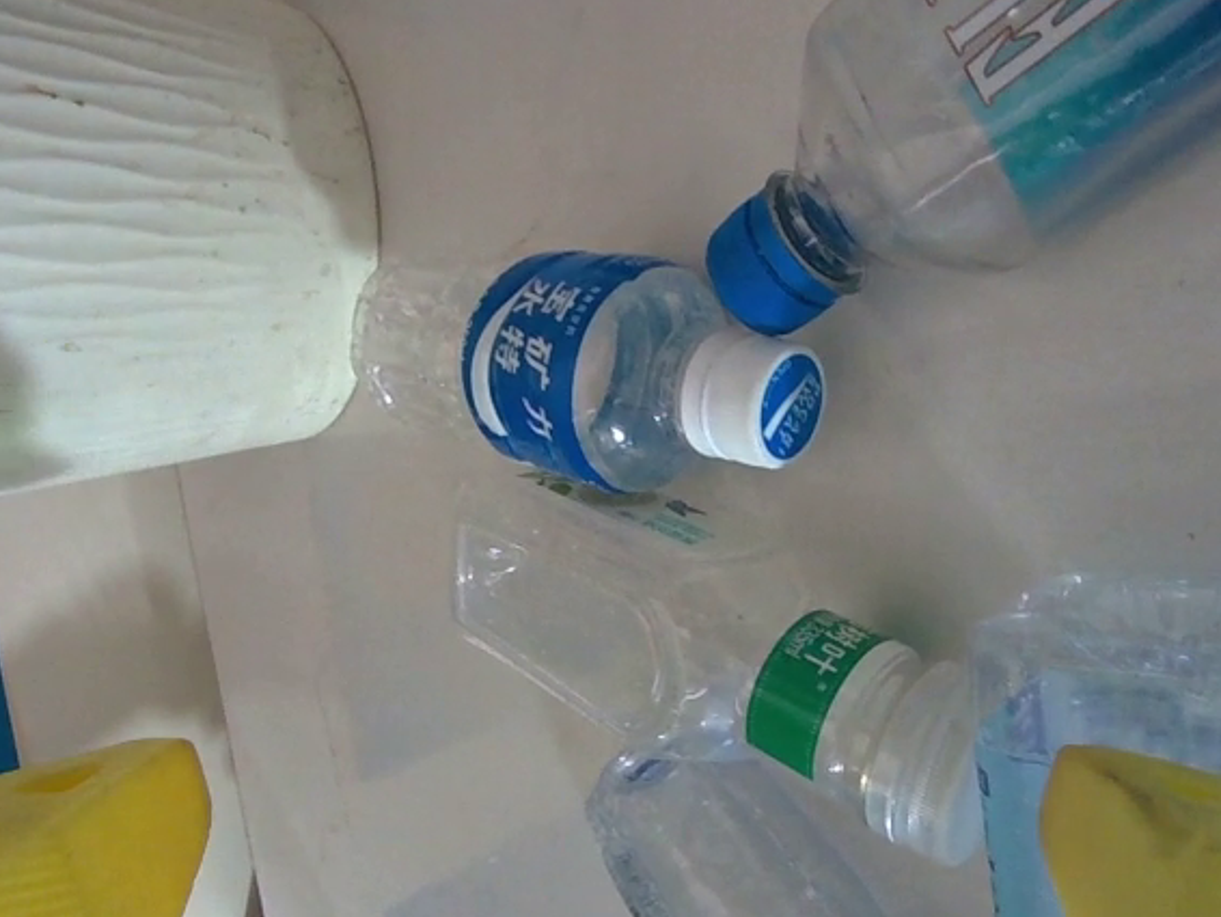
Q: From the camera's view, to catch the blue-labelled bottle @ (989, 102) before it topples sideways into the blue-capped bottle @ (605, 372), put the support on its right or left side?
[A] left
[B] right
A: [A] left
Q: Moving the blue-capped bottle @ (605, 372) only sideways to close the gap with the blue-labelled bottle @ (989, 102), does it go right or left?
[A] left
[B] right
A: [B] right
Q: If the two were slid sideways, each keeping its distance from the camera, until they overlapped in the picture, which of the blue-labelled bottle @ (989, 102) or the blue-capped bottle @ (605, 372) would be partly hidden?
[A] the blue-labelled bottle
[B] the blue-capped bottle
A: [B] the blue-capped bottle
